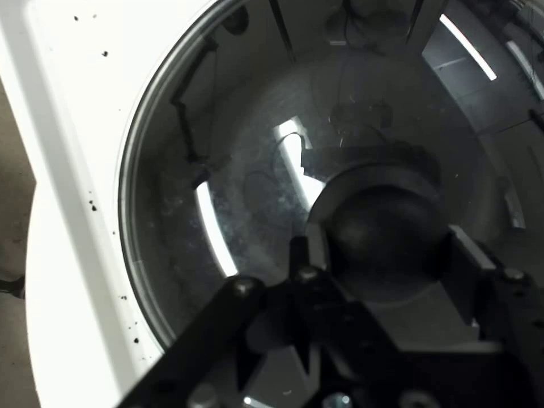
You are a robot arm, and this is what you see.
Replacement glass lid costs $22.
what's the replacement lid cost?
$22
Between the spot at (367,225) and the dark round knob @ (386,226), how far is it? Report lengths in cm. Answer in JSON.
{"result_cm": 0.7}
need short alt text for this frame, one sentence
A black gripper over a round, shiny dark glass surface with a dark knob, beside a speckled white surface.
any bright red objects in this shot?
No, there's nothing bright red in view.
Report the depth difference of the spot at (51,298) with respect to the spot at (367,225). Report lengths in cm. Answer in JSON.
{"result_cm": 22.4}
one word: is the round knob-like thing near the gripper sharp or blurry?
Blurry
